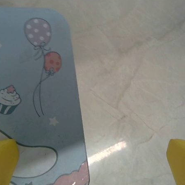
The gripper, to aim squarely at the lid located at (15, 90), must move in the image up.
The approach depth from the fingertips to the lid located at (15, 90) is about 13 millimetres.
